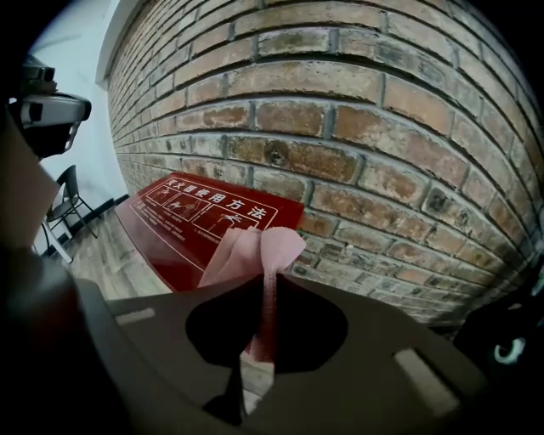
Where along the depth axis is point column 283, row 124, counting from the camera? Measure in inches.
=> 6.7 inches
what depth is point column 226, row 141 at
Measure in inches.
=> 8.8 inches
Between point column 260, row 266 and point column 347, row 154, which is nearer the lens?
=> point column 260, row 266
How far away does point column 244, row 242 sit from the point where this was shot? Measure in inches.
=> 5.0 inches
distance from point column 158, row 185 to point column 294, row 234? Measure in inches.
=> 12.7 inches
